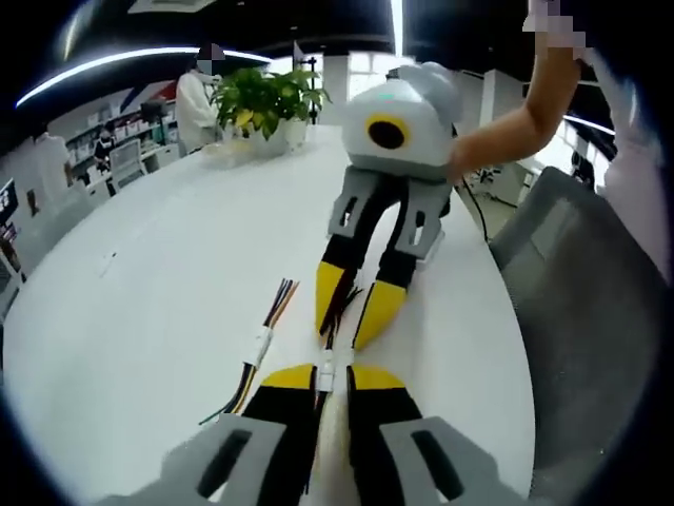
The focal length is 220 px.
1. Which one's further back, the white table at (149,274) or the potted plant at (263,95)? Reply in plain English.
I think the potted plant.
2. What is the depth separation between the white connector at (258,343) and the spot at (304,230), the farther of the two? A rough figure will do. Reply in plain English.
by 13 cm
3. Which sits further from the lens, the spot at (176,153) or the spot at (293,226)? Reply in plain English.
That's the spot at (176,153).
